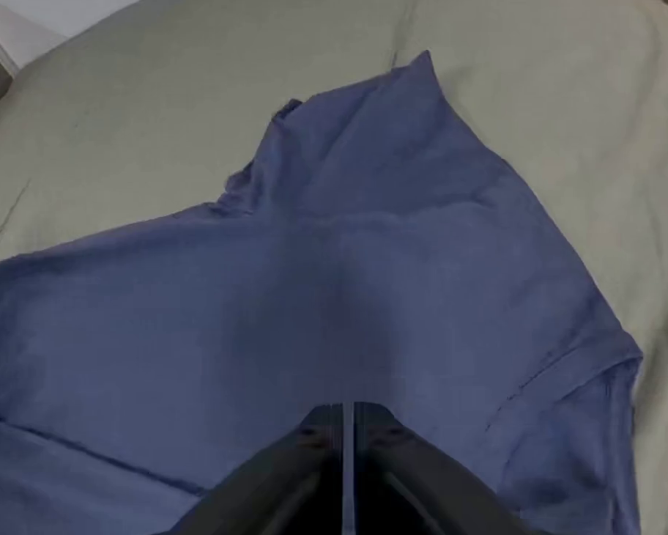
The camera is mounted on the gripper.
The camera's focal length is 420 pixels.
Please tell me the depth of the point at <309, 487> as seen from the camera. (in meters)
About 0.076 m
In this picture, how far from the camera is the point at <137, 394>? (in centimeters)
About 27.7 cm
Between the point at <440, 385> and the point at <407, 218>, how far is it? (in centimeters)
About 11.6 cm
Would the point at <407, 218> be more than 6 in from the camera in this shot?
Yes
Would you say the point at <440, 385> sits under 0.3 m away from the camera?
Yes
